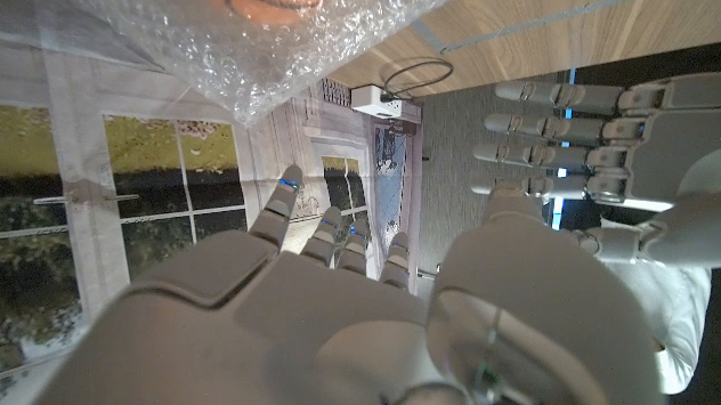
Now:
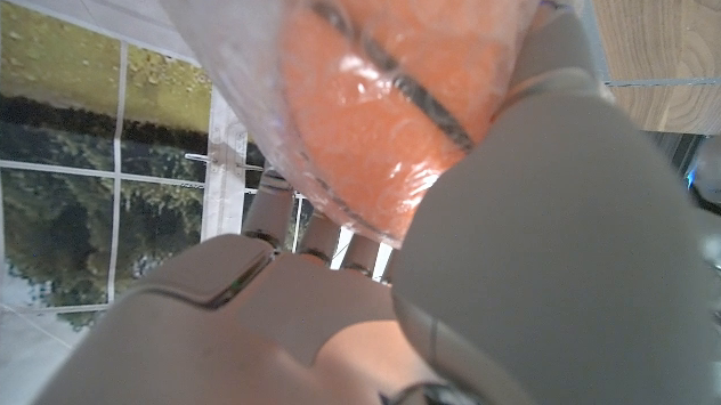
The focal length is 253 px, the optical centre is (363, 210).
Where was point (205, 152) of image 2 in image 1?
[61, 193]
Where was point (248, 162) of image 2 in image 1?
[118, 193]
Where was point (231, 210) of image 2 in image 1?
[109, 245]
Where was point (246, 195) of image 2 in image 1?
[124, 226]
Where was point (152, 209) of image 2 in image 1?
[4, 267]
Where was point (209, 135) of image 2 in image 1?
[61, 175]
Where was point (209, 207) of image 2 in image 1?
[79, 247]
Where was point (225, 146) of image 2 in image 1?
[86, 182]
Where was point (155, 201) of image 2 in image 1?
[7, 257]
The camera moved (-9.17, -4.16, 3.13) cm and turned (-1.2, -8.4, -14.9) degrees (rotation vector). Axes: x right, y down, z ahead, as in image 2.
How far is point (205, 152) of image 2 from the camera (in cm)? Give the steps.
Same point in image 1: (61, 193)
Lens distortion: small
Corrected for the turn = (61, 193) rotated by (1.2, 8.4, 14.9) degrees = (149, 128)
Shift in x = 149 - 205 = -56 px
Pixels from centre = 149 - 363 = -214 px
Depth = (focal length * move right - pixels from centre * move ahead) / shift = (253 * (-9.17) - (-214) * 3.13) / (-56) = (-2320.01 - (-669.82)) / (-56) = -1650.19 / (-56) = 29.5 cm
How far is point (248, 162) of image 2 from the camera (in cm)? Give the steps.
Same point in image 1: (118, 193)
Lens distortion: small
Corrected for the turn = (118, 193) rotated by (1.2, 8.4, 14.9) degrees = (192, 139)
Shift in x = 192 - 248 = -56 px
Pixels from centre = 192 - 363 = -171 px
Depth = (focal length * move right - pixels from centre * move ahead) / shift = (253 * (-9.17) - (-171) * 3.13) / (-56) = (-2320.01 - (-535.23)) / (-56) = -1784.78 / (-56) = 31.9 cm
